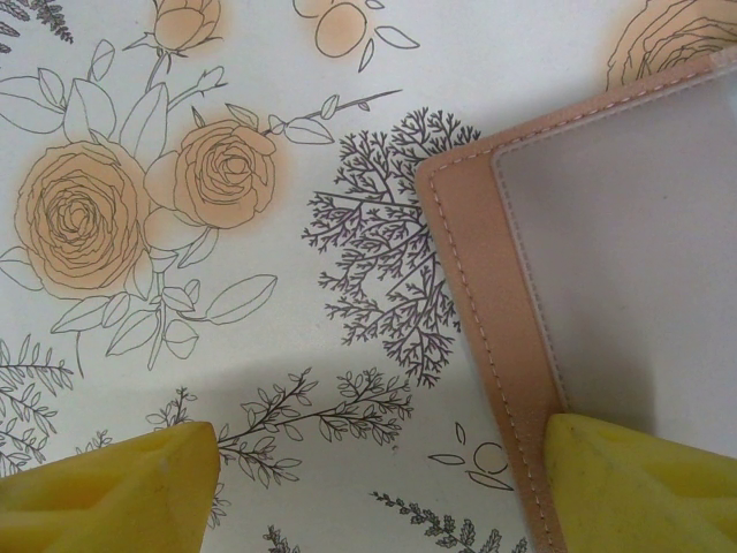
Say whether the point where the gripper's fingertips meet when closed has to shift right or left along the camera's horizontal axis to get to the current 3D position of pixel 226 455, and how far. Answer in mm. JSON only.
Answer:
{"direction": "left", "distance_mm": 38}

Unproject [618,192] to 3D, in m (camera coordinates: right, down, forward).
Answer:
(0.050, -0.017, 0.090)

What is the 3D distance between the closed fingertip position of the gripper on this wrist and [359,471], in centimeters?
1.6

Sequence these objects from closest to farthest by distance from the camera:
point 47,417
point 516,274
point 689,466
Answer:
point 689,466 < point 516,274 < point 47,417

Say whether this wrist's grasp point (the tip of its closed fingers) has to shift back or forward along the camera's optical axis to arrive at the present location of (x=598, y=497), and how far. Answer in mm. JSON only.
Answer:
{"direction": "back", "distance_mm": 21}

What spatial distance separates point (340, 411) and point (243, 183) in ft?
0.192

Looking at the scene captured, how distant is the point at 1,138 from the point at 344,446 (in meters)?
0.121

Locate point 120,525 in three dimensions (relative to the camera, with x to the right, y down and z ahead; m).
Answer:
(-0.035, 0.034, 0.061)

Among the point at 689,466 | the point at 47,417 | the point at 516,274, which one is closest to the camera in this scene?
the point at 689,466

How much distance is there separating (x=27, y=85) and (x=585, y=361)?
153mm

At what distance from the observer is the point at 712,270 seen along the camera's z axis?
0.088 meters

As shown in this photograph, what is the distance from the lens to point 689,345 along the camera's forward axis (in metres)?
0.090

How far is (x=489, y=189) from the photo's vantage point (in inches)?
3.62

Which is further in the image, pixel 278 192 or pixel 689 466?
pixel 278 192

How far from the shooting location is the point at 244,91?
0.106 meters

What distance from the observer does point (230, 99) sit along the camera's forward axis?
10.7 cm

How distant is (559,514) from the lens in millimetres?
89

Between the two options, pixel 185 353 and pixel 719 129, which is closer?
pixel 719 129

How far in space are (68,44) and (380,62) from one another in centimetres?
8.2

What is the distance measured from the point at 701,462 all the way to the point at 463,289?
0.049 meters

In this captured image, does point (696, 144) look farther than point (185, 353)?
No

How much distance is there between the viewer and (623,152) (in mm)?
89

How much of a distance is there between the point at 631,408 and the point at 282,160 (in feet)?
0.308

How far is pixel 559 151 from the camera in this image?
0.090 metres

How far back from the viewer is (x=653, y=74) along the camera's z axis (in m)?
0.091

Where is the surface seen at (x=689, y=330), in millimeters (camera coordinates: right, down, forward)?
(64, 11, 90)

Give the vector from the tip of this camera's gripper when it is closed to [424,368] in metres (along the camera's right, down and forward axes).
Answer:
(0.010, -0.014, 0.007)
